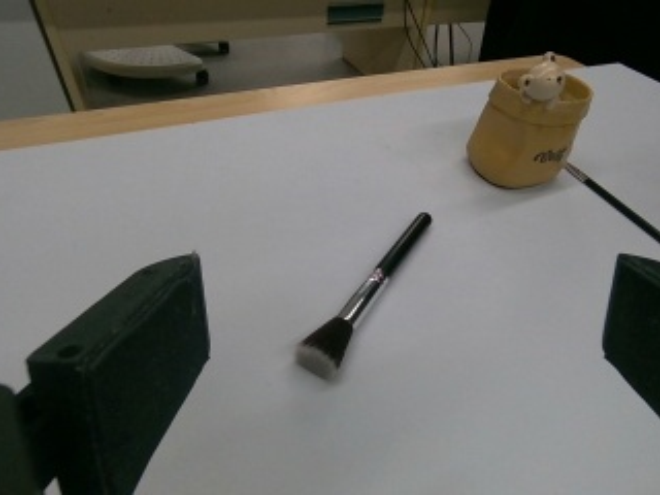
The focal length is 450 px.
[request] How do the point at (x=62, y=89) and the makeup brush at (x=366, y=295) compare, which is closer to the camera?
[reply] The makeup brush at (x=366, y=295).
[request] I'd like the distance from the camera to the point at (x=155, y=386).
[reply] 7.4 centimetres.
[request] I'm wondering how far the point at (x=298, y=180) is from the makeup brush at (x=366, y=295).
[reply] 13.7 centimetres.
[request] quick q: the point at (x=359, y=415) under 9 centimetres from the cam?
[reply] Nope.
